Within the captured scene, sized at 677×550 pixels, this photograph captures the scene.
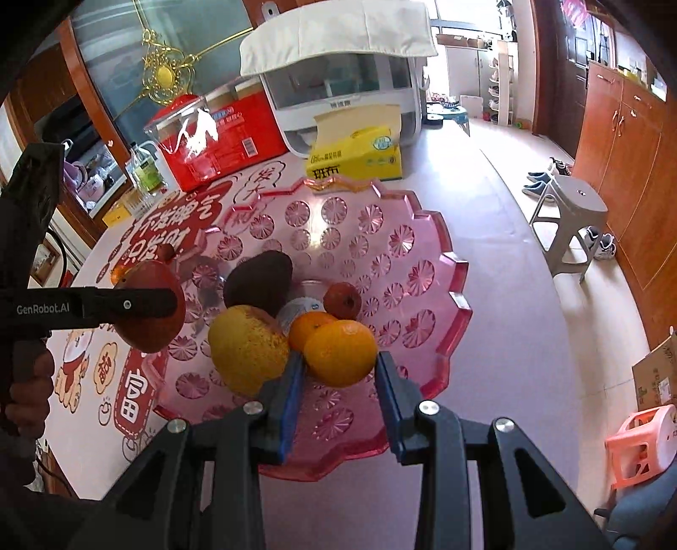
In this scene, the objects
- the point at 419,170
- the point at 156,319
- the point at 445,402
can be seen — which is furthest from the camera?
the point at 419,170

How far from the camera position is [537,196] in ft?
3.99

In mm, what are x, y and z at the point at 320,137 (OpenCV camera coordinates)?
(-30, -238, 349)

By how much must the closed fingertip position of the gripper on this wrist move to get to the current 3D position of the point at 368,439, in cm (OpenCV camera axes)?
(1.3, 3.7, -1.7)

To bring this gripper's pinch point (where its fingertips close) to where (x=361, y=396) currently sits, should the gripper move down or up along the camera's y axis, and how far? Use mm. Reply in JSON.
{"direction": "down", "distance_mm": 32}

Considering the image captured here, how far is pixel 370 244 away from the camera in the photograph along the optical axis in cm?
24.3

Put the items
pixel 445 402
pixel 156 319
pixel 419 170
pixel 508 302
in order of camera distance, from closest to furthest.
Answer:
pixel 156 319
pixel 445 402
pixel 508 302
pixel 419 170

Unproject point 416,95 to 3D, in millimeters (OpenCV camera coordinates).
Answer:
(124, -315, 315)

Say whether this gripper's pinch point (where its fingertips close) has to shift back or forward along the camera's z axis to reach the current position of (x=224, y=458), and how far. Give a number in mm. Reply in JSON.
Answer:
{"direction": "back", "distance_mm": 75}

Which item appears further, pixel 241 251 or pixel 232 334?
pixel 241 251

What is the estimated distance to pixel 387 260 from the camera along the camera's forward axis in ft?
0.74

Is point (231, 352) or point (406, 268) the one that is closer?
point (231, 352)

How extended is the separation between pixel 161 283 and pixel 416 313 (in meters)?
0.18

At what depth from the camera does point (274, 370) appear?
0.16 metres

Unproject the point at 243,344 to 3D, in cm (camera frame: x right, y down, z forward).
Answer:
(-6.2, 3.4, 15.7)

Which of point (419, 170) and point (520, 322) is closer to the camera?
point (520, 322)

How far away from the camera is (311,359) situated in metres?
0.11

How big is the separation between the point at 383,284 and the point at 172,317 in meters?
0.17

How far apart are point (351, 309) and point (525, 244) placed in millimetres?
212

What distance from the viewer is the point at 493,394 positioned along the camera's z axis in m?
0.17

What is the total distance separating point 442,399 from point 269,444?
154mm

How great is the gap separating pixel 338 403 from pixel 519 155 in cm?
236.3

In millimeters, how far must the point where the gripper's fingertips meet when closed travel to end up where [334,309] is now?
86

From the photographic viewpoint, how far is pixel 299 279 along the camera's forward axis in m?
0.27

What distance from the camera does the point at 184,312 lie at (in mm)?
161

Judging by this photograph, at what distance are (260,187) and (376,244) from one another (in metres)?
0.30

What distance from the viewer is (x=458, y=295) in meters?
0.15
